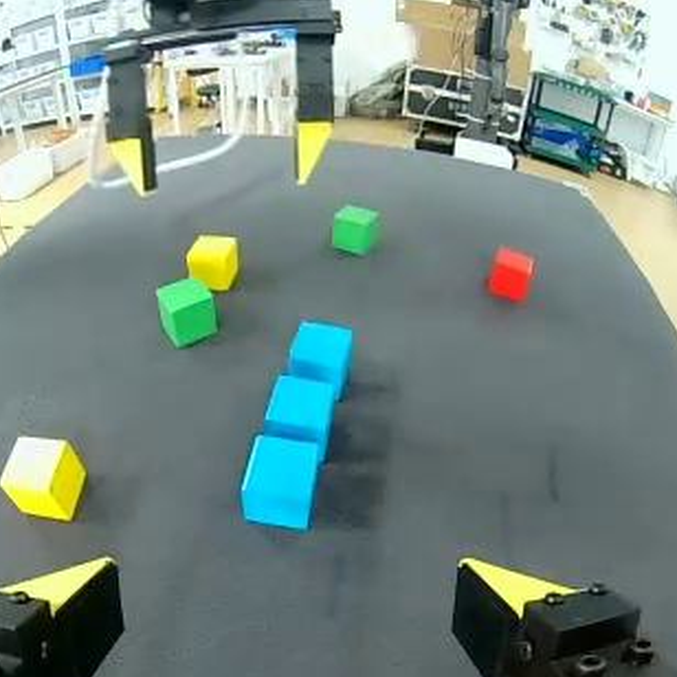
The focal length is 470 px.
Q: Depth reading at the yellow cube @ (42, 475)? A rough figure will do.
A: 8 inches
Q: Depth reading at the light blue cube @ (282, 469)? A rough figure will do.
A: 8 inches
Q: Depth reading at the red cube @ (513, 271)? A rough figure will do.
A: 13 inches
Q: Depth reading at the small green cube @ (357, 223)? A rough figure will do.
A: 14 inches
